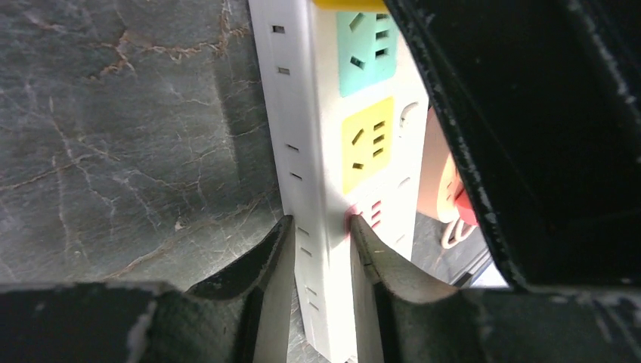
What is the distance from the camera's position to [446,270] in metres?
0.429

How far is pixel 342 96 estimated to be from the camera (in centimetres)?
11.5

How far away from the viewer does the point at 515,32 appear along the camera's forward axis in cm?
5.1

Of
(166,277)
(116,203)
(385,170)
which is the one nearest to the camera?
(116,203)

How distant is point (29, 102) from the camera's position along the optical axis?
0.078 m

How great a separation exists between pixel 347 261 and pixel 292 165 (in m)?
0.058

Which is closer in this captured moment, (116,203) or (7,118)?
(7,118)

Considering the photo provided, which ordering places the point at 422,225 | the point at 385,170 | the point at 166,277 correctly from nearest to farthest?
the point at 166,277 → the point at 385,170 → the point at 422,225

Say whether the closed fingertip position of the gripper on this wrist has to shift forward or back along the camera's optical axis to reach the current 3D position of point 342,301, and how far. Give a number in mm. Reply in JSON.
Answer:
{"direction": "forward", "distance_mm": 22}

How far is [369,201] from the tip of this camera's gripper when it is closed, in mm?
25

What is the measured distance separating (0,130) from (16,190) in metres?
0.016

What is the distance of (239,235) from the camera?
0.143 meters

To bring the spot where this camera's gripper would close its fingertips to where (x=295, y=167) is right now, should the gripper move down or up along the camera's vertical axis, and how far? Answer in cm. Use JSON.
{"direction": "up", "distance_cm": 2.5}

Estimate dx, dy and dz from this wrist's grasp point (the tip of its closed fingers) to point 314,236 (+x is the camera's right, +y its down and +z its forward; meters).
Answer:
(-0.003, 0.005, -0.006)

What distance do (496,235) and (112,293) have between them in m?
0.056

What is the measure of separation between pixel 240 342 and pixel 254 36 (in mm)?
99

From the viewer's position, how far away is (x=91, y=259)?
10.1 cm

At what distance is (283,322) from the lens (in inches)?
4.10

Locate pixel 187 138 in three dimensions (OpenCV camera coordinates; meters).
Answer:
(-0.047, -0.015, 0.110)

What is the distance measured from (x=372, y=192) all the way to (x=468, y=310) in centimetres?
12.0

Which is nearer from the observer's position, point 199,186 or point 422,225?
point 199,186

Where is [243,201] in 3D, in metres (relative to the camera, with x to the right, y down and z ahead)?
(-0.035, 0.008, 0.138)

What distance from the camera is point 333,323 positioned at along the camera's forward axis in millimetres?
174

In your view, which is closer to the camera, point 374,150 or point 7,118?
point 7,118

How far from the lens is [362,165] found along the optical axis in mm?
139

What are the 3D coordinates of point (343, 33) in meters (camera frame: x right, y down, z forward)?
(0.006, -0.048, 0.104)
